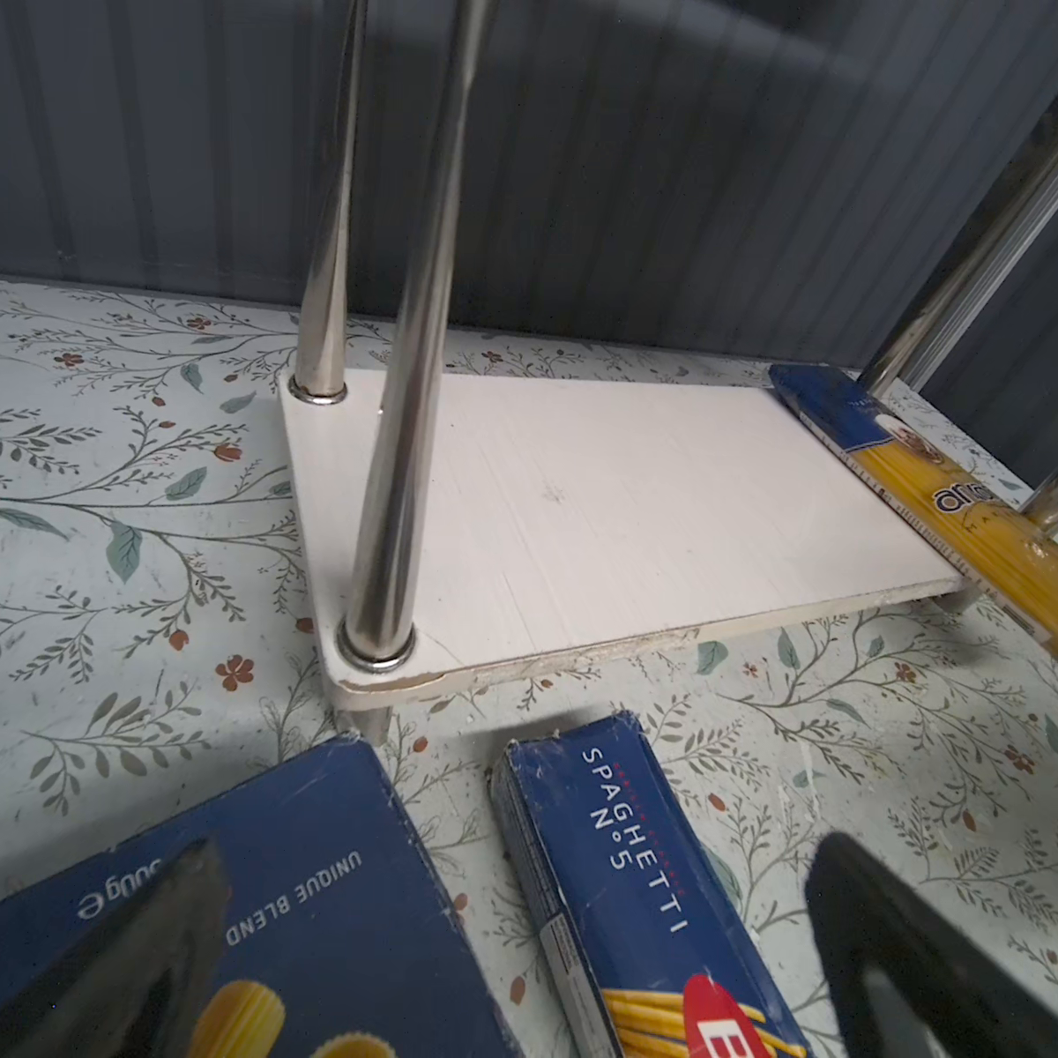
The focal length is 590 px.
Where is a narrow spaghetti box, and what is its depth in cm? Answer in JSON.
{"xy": [659, 975], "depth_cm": 19.8}
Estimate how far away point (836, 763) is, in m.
0.331
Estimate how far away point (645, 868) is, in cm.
22.2
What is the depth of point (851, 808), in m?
0.312
